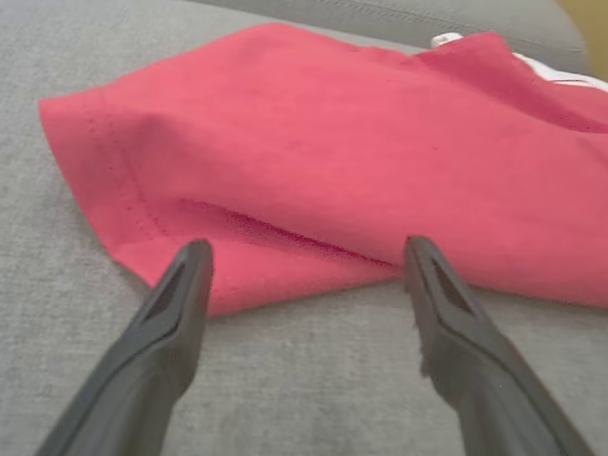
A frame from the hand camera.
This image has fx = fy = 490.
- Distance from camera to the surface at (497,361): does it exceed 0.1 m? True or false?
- False
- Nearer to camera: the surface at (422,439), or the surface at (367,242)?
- The surface at (422,439)
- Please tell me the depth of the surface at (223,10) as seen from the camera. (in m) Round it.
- 0.30 m
